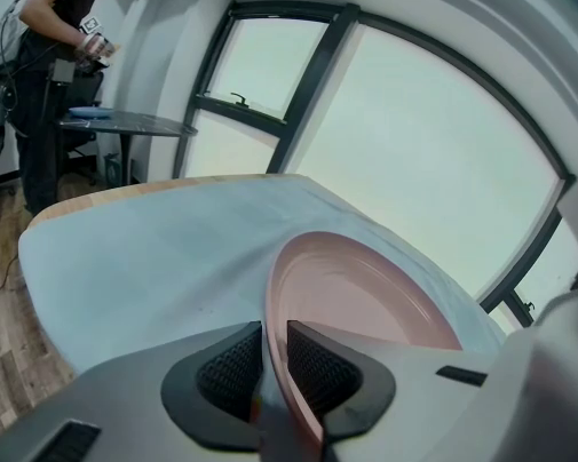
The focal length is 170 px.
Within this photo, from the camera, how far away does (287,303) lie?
0.131m

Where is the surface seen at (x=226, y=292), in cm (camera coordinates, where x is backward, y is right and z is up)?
(-11.8, -4.6, -4.5)

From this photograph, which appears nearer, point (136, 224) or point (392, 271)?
point (136, 224)

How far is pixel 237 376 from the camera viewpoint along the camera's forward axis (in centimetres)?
7.1

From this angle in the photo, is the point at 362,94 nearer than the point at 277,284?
No

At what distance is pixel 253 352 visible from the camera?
85mm

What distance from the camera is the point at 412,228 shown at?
868mm

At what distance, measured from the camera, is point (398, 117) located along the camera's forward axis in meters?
0.739

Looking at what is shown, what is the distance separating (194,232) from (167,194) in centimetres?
7.8

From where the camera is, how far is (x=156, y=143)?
1.028 meters

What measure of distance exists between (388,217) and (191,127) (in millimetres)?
1294

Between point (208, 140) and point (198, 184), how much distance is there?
1.264 m

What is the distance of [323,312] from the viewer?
0.140 metres

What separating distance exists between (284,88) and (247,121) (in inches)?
12.43

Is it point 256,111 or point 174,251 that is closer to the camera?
point 174,251

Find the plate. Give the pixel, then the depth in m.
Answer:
[366, 297], 0.179 m

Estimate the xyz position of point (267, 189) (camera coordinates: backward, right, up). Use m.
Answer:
(-0.349, -0.044, 0.087)

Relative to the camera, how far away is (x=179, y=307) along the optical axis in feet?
0.299
